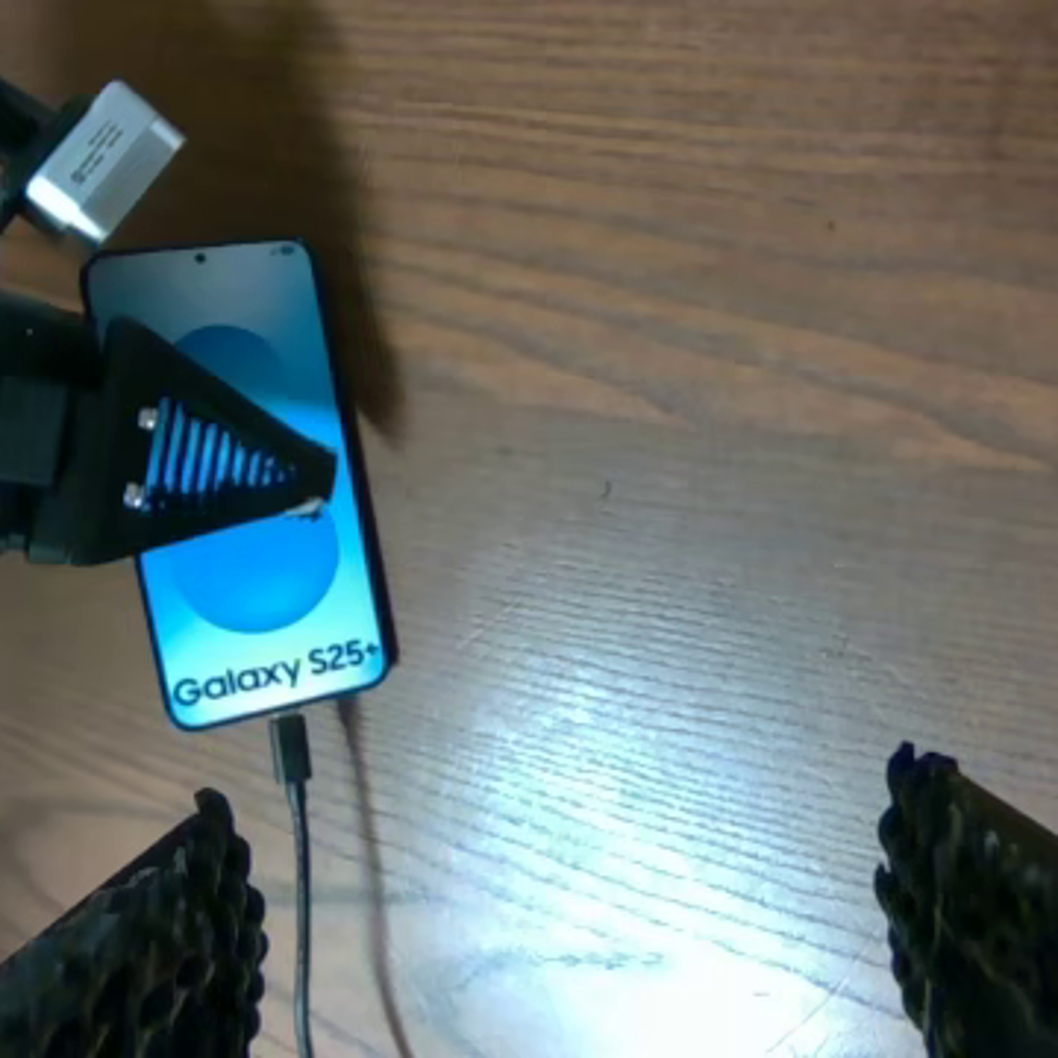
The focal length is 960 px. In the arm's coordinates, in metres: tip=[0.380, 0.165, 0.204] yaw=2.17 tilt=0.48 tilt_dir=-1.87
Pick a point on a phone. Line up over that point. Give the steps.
Phone: pixel (263, 592)
Where the gripper would land: (753, 604)
Gap right in the picture ~ -0.153 m
Gap up in the picture ~ 0.000 m
Picture right, in the arm's axes = (cos(yaw), sin(yaw)) = (cos(2.17), sin(2.17)) = (-0.564, 0.826)
Picture up, in the arm's axes = (-sin(yaw), cos(yaw)) = (-0.826, -0.564)
Move = gap right * picture right + gap up * picture up = -0.153 * (-0.564, 0.826) + 0.000 * (-0.826, -0.564) = (0.086, -0.126) m
New position = tip + move = (0.380, 0.165) + (0.086, -0.126) = (0.466, 0.039) m
Distance to move = sqrt(0.086**2 + (-0.126)**2) = 0.153 m
Lined up before moving (within 0.02 m)? 0.153 >= 0.02, so no
